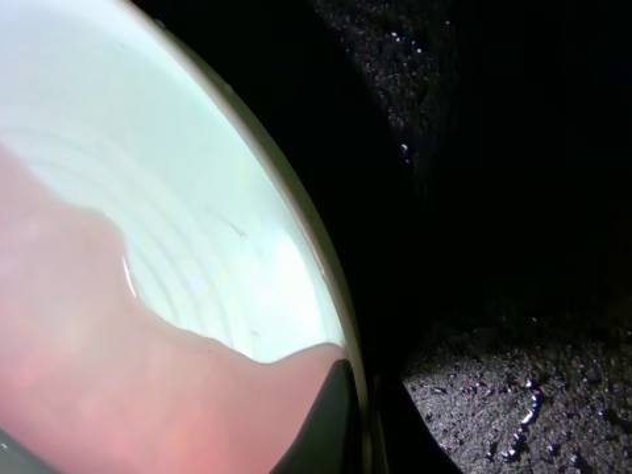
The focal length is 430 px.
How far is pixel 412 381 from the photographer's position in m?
0.102

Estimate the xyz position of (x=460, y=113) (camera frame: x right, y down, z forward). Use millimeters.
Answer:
(26, -22, 75)

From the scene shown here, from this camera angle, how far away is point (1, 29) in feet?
0.363

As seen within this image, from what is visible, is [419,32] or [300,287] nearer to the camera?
[419,32]

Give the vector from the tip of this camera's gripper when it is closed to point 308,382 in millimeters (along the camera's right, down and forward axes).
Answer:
(-10, 3, 17)

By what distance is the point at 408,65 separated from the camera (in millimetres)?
76

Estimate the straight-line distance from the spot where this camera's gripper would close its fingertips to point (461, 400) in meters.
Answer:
0.027

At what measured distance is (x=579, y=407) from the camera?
0.088 m

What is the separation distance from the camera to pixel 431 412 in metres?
0.103

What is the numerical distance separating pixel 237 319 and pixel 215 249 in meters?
0.020

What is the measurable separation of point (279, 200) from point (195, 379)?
0.215 ft

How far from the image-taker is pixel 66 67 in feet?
0.359

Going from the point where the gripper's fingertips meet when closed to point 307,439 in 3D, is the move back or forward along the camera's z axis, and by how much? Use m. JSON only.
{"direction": "back", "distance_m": 0.030}

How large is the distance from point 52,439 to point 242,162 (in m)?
0.133

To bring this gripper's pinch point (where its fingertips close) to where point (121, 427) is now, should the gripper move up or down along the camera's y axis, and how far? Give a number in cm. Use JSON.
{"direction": "down", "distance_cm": 2.9}

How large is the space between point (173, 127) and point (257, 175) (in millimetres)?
24

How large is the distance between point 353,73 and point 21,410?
0.549 ft

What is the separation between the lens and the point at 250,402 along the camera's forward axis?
123 millimetres

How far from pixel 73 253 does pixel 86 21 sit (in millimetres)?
65

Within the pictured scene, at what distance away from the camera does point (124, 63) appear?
0.338ft

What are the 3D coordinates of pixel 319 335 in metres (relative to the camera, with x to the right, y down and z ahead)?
(0.001, 0.024, 0.107)

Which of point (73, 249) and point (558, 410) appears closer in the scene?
point (558, 410)

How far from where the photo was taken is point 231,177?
0.103 meters

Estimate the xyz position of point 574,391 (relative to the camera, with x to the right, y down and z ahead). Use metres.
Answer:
(0.056, 0.034, 0.087)

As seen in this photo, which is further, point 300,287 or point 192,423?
point 192,423

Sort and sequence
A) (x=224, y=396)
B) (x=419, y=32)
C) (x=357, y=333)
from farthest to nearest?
(x=224, y=396), (x=357, y=333), (x=419, y=32)

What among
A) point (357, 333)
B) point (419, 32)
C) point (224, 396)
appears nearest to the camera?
point (419, 32)
